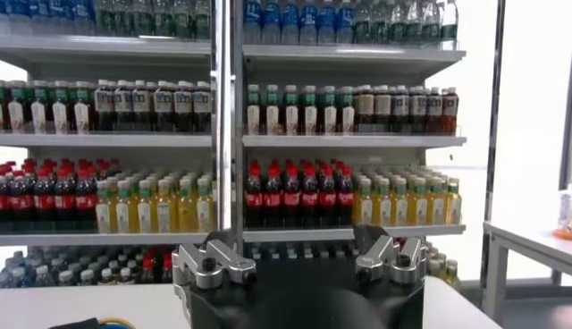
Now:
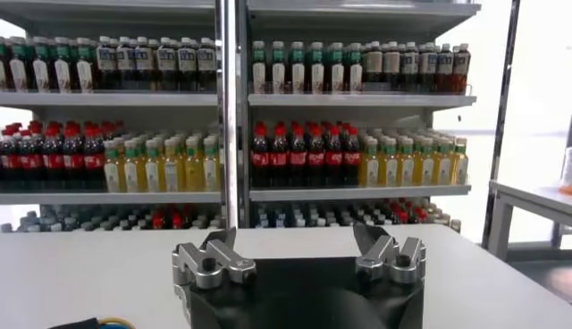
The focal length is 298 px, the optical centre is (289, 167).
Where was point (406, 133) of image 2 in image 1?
[399, 173]
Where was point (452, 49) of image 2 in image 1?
[441, 92]
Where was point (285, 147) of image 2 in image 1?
[279, 188]
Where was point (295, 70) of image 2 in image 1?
[289, 112]
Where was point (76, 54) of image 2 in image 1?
[74, 96]
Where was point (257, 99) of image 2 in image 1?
[251, 140]
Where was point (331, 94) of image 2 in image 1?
[324, 135]
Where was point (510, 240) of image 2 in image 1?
[508, 280]
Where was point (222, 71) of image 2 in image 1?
[216, 113]
